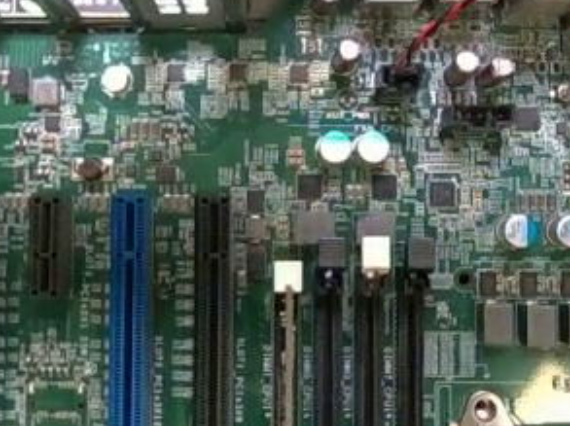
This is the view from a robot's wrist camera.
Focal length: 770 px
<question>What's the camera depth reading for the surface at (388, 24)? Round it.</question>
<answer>20 centimetres</answer>
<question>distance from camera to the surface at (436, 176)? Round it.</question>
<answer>20 centimetres</answer>
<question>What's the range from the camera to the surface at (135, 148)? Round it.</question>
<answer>20 centimetres</answer>
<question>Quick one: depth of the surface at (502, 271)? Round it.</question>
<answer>20 centimetres</answer>
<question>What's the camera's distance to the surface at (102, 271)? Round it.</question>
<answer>19 centimetres</answer>
